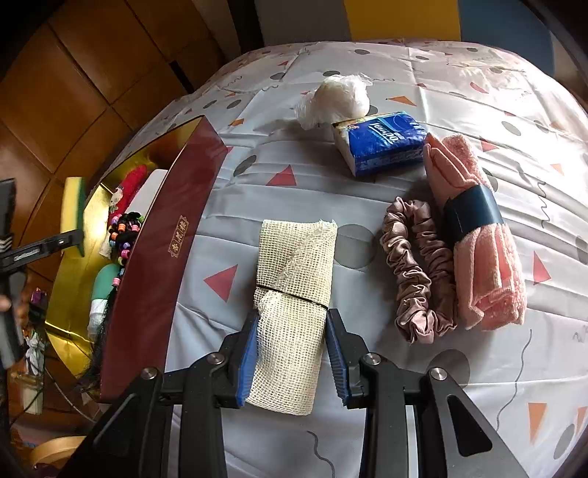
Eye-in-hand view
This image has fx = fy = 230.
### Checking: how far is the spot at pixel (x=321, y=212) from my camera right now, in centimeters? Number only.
15.7

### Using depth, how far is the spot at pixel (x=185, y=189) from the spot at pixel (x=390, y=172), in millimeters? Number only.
167

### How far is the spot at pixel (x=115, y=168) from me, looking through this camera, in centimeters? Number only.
26.4

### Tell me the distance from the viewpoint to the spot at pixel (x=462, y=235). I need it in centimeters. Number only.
9.6

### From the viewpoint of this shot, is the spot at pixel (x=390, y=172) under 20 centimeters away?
yes

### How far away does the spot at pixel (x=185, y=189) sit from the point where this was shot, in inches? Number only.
6.7

